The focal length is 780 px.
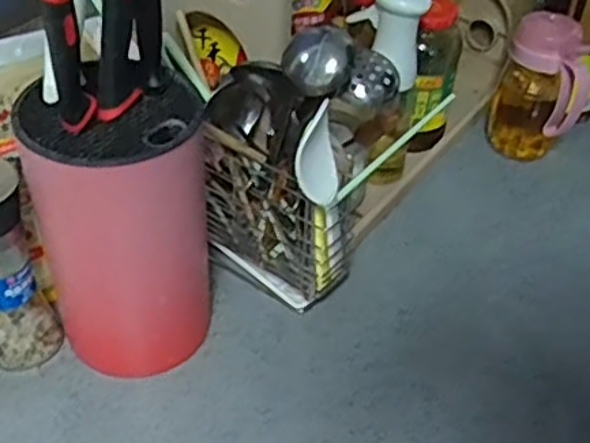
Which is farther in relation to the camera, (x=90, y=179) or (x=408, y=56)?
(x=408, y=56)

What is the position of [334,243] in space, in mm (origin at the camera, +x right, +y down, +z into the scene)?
(34, 19, 674)

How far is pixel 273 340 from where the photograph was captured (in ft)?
2.251

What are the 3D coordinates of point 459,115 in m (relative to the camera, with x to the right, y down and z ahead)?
(0.212, -0.136, 0.990)

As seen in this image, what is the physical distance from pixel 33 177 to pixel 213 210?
195 millimetres

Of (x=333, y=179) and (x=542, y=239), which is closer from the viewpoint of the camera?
(x=333, y=179)

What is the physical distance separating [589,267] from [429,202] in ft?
0.570

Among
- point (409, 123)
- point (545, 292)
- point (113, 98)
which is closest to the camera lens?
point (113, 98)

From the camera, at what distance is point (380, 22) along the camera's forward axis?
74.8cm

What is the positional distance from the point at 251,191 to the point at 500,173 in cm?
32.8

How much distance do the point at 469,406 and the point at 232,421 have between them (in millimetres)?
197

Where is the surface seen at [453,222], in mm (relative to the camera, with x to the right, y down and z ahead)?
(166, 1, 808)

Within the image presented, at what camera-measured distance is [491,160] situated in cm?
88.5

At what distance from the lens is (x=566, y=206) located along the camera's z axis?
2.750 feet

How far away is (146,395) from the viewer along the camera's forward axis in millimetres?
637

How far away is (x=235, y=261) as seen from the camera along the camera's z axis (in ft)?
2.414

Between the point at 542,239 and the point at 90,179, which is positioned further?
the point at 542,239

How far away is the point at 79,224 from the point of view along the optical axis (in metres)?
0.580

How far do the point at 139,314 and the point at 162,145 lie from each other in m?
0.159

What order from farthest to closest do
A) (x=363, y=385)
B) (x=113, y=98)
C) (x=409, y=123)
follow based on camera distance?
(x=409, y=123) → (x=363, y=385) → (x=113, y=98)

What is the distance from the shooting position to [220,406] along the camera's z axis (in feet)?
2.070

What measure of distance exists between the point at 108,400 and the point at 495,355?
337 millimetres

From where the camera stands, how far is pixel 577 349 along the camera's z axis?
2.302ft
